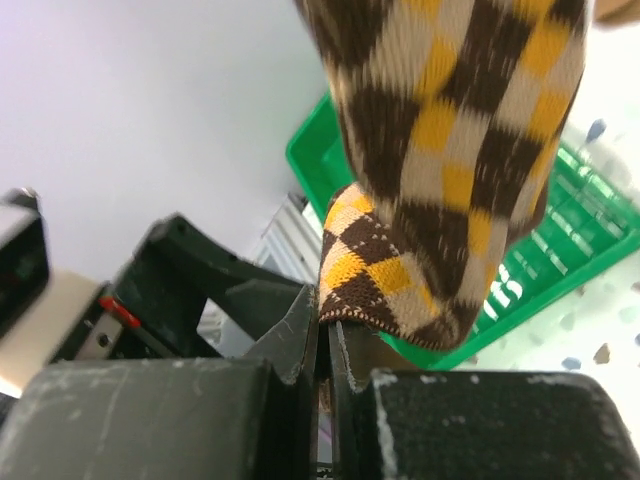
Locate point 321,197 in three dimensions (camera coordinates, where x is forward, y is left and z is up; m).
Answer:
(0.522, 0.009, 0.064)

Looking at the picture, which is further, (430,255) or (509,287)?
(509,287)

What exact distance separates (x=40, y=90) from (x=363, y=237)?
0.420 metres

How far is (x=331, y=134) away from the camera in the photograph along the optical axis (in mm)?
568

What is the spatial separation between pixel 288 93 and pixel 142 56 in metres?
0.179

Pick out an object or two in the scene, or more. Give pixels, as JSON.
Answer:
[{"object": "brown-and-yellow argyle sock", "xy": [450, 170]}]

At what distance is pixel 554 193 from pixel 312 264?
1.089 ft

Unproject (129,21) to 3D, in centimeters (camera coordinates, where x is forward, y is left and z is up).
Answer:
(38.5, 19.6, 22.2)

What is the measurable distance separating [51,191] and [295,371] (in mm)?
505

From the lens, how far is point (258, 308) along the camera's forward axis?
0.222m

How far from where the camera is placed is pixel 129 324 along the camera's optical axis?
0.179m

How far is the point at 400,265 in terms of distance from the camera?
12.0cm

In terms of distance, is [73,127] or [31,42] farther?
[73,127]

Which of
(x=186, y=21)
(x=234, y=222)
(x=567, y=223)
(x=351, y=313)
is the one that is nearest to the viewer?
(x=351, y=313)

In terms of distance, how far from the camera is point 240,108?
501mm

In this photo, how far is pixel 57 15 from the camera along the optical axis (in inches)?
14.01

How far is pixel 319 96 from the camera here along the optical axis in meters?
0.542

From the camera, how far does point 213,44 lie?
43.5 cm
